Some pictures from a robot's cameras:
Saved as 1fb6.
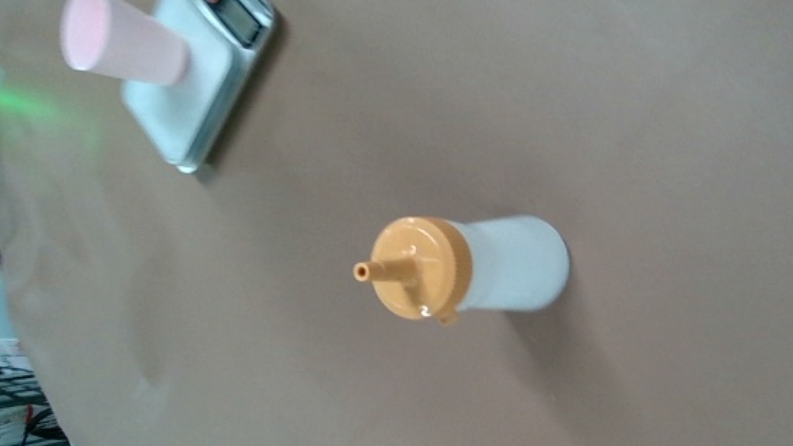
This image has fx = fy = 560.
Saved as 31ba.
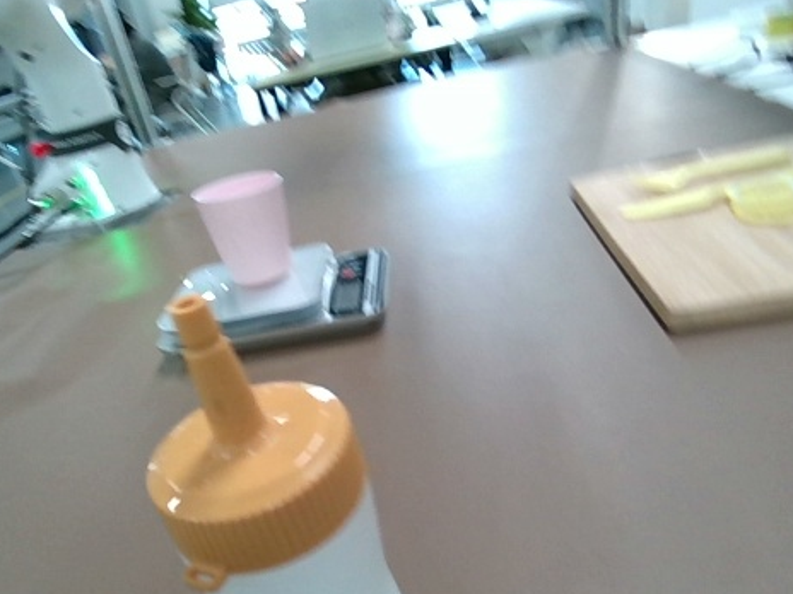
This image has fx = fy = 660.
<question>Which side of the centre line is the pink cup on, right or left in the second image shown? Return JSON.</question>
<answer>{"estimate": "left"}</answer>
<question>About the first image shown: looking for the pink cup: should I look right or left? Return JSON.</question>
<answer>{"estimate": "left"}</answer>
